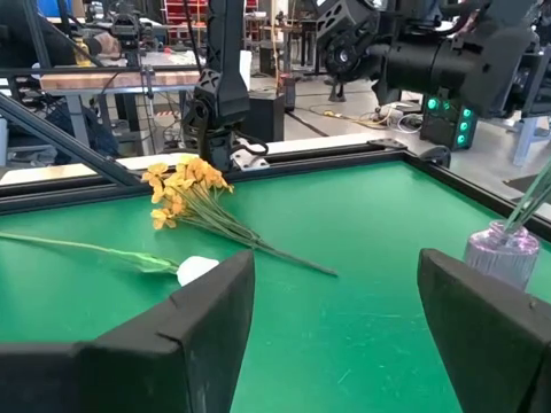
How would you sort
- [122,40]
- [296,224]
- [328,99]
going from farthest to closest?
1. [328,99]
2. [122,40]
3. [296,224]

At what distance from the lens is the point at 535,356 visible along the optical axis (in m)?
0.057

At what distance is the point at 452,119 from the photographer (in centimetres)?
321.5

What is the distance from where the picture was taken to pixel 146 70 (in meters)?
1.740

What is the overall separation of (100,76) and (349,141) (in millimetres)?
1343

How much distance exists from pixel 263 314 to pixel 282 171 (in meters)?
0.348

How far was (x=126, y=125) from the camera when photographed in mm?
3231

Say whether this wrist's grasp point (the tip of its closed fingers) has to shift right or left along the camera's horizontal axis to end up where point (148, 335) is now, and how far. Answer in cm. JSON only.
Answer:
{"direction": "left", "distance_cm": 3.8}

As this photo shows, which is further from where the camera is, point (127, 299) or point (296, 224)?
point (296, 224)

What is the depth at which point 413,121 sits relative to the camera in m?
3.896

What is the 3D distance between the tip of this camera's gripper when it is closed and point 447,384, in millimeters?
250

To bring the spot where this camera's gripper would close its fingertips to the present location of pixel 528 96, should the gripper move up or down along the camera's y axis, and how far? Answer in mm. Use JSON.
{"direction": "up", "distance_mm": 108}

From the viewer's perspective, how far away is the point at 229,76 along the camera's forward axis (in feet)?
1.790

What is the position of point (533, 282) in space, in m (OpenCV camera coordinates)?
(0.289, 0.086, 0.398)

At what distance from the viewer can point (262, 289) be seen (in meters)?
0.398

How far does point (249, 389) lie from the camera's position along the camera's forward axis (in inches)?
11.50

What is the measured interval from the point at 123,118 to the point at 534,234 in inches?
133.07

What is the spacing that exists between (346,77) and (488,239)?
225 mm

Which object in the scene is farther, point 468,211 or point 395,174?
point 395,174

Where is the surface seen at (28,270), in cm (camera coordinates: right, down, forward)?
(-27.8, 7.2, 43.6)

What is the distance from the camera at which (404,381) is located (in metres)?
0.292

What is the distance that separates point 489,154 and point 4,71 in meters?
3.435

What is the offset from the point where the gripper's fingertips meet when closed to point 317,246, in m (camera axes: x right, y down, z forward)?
(0.036, 0.032, 0.363)

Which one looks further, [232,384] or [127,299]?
[127,299]

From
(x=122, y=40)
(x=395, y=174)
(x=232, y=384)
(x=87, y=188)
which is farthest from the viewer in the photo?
(x=122, y=40)

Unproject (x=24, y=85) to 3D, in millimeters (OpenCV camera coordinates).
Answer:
(-1084, -525, 1669)

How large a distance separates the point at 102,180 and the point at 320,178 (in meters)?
0.360
